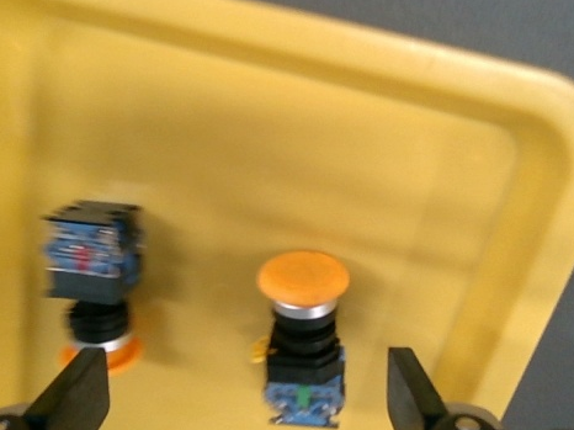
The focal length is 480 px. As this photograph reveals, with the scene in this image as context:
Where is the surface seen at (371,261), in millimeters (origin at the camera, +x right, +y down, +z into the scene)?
(39, 22, 224)

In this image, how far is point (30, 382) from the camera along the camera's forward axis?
0.898ft

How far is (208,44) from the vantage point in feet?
0.63

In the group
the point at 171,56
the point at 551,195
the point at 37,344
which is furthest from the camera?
the point at 37,344

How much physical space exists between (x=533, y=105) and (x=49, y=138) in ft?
0.68

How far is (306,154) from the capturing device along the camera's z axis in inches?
8.29

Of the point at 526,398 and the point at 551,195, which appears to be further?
the point at 526,398

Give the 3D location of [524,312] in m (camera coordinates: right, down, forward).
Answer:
(0.095, 0.039, 0.194)

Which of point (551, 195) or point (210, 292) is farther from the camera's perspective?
point (210, 292)

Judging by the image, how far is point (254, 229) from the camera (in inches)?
8.88

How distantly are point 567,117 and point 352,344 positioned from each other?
138 millimetres

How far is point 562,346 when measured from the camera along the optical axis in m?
0.23

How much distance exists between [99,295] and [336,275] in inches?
4.16

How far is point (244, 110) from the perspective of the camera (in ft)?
0.68

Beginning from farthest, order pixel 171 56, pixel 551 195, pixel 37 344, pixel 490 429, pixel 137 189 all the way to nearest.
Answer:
pixel 37 344, pixel 137 189, pixel 171 56, pixel 551 195, pixel 490 429

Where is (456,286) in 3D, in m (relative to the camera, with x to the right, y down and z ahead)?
(0.078, 0.033, 0.222)

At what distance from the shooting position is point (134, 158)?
220 millimetres

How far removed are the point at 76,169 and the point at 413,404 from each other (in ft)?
0.60

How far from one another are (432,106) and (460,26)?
33mm

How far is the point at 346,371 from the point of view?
9.64 inches

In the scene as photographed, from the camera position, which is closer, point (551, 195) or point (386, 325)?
point (551, 195)

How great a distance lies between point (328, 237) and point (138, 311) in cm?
10.8

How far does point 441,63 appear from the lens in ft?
0.56
